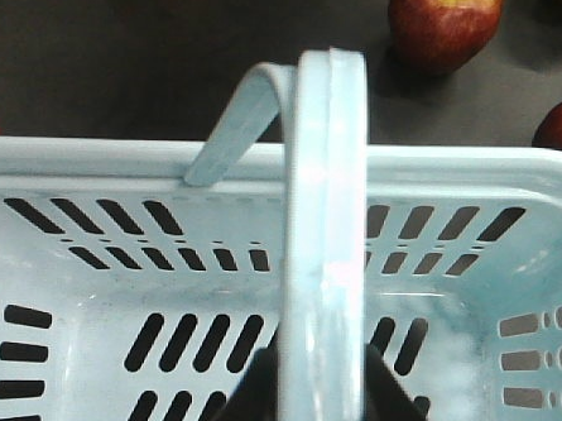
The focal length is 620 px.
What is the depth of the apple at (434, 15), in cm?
39.3
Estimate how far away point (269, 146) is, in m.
0.211
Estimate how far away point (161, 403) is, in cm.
32.9
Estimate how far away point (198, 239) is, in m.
0.276
